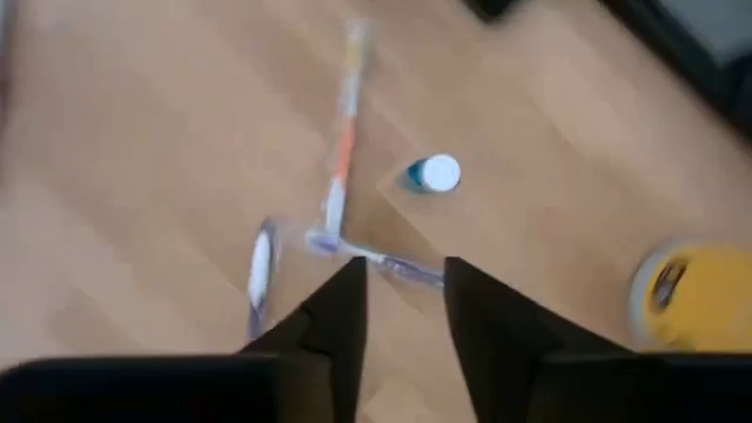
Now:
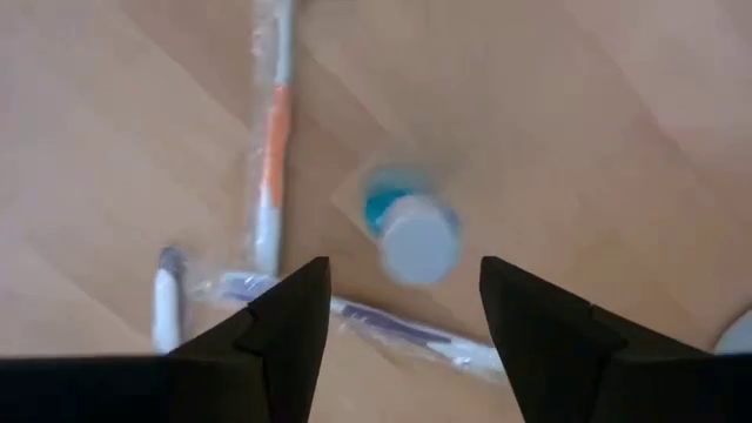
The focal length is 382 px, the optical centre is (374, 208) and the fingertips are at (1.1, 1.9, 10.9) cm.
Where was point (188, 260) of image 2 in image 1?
[281, 226]
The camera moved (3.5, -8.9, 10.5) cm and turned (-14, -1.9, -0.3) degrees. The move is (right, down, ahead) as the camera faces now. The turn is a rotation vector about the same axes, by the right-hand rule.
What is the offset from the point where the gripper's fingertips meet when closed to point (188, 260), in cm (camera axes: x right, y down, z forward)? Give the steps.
In image 1: (281, 226)
Lens distortion: small
Without the rotation = (281, 226) rotated by (14, 1.9, 0.3) degrees = (293, 131)
Parallax in y = 131 − 260 = -129 px
Pixels from centre = 131 − 208 = -77 px
Depth = (focal length × move down − pixels from centre × move ahead) ÷ parallax = (382 × (-8.9) − (-77) × 10.5) ÷ (-129) = (-3399.8 − (-808.5)) ÷ (-129) = -2591.3 ÷ (-129) = 20.1 cm
Right of the camera = (x − centre x) × depth ÷ focal length = (188 − 374) × 20.1 ÷ 382 = -9.8 cm
Down from the camera = (y − centre y) × depth ÷ focal length = (260 − 208) × 20.1 ÷ 382 = 2.7 cm
From the fingertips = (right, down, depth) − fingertips = (-9.8, 2.7, 20.1) − (1.1, 1.9, 10.9) = (-10.9, 0.8, 9.2) cm
Between the fingers? no
